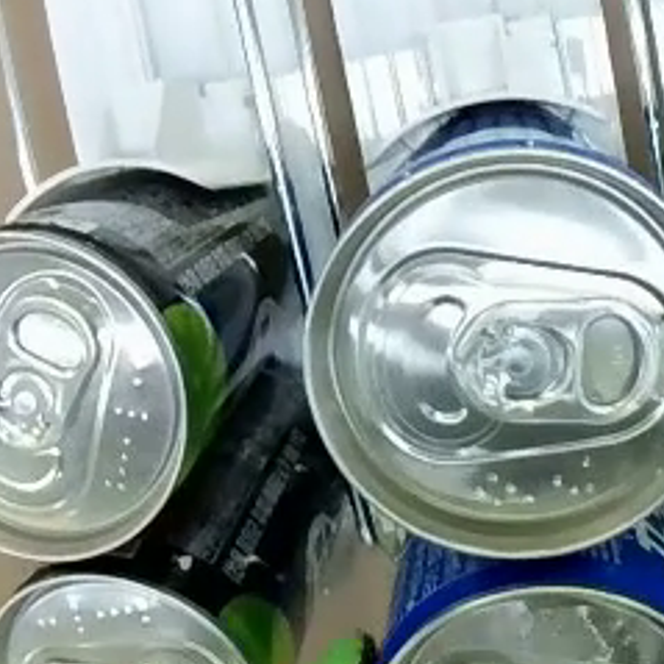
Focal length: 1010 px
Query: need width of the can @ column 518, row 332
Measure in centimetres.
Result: Around 5.0 cm across.
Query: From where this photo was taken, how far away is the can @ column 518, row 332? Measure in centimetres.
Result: Approximately 11.7 cm.
